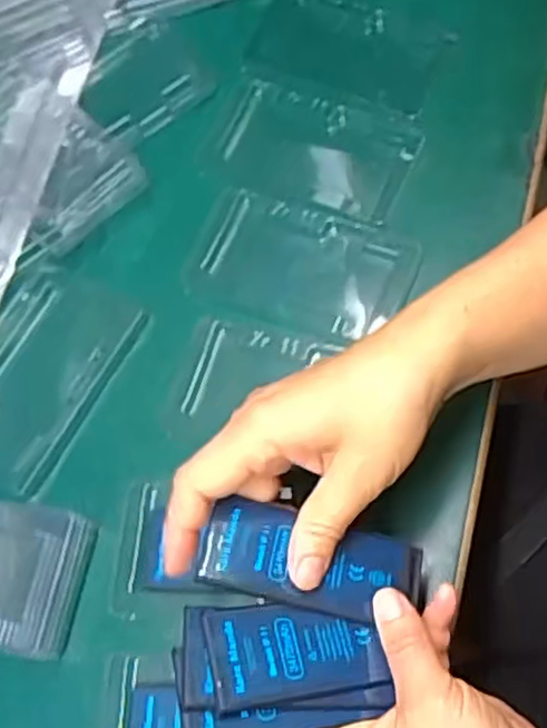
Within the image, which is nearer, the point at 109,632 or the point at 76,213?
the point at 109,632

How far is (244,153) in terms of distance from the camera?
505 millimetres

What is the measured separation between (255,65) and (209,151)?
73 mm

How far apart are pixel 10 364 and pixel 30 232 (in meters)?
0.083

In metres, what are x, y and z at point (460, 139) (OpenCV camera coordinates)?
(0.118, -0.135, 0.484)

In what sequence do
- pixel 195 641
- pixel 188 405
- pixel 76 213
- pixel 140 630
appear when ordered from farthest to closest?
pixel 76 213
pixel 188 405
pixel 140 630
pixel 195 641

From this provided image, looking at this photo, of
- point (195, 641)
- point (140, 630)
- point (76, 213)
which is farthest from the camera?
point (76, 213)

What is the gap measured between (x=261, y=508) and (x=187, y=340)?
14.8cm

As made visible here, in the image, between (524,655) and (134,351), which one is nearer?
(134,351)

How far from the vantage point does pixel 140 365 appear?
460 millimetres

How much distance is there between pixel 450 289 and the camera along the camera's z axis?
1.104 ft

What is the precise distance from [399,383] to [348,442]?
0.033 meters

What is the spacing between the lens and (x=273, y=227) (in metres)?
0.482

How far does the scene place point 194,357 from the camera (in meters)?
0.454

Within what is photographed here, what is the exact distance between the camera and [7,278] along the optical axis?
19.36 inches

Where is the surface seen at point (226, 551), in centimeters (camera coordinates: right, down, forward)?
(-1.9, 8.2, 32.3)

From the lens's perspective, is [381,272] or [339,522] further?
[381,272]

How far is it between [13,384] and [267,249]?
165mm

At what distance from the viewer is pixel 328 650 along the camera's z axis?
311mm

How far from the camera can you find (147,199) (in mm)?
501

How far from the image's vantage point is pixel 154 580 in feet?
1.302

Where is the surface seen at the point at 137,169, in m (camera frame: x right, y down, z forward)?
(-0.077, -0.112, 0.507)

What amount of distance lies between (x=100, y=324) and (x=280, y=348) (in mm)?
107
